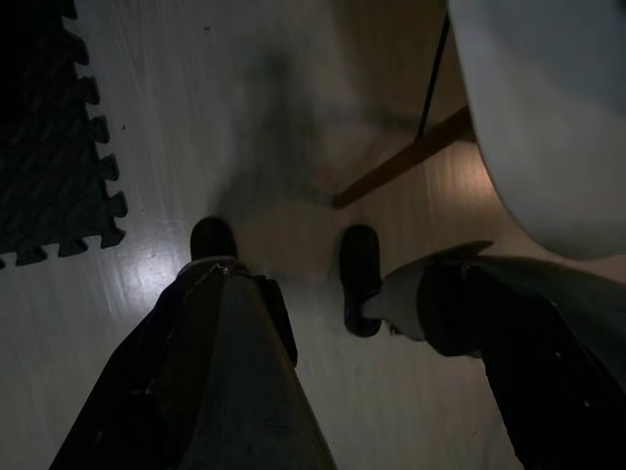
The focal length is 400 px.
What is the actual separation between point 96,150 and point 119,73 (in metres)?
0.108

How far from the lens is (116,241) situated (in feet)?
1.819

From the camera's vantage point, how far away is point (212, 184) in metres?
0.578

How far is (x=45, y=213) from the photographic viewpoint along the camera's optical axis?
1.735 ft

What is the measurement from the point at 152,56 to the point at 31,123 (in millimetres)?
178

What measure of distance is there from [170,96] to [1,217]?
0.273 meters

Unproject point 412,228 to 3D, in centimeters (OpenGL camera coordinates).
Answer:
(16.1, 0.8, -66.8)

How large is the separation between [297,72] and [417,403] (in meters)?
0.568

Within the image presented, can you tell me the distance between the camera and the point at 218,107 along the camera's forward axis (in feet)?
1.883

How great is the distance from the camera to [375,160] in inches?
25.26

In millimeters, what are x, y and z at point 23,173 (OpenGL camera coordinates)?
(-383, 78, -518)

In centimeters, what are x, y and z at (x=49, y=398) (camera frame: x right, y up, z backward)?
(-37.8, -23.3, -55.9)

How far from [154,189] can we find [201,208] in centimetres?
7.0

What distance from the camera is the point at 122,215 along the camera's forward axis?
21.88 inches

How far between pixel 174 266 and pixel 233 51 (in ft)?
1.066

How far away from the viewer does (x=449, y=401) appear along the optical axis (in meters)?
0.685

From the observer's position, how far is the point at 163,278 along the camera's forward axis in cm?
58.1

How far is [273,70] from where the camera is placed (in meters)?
0.593
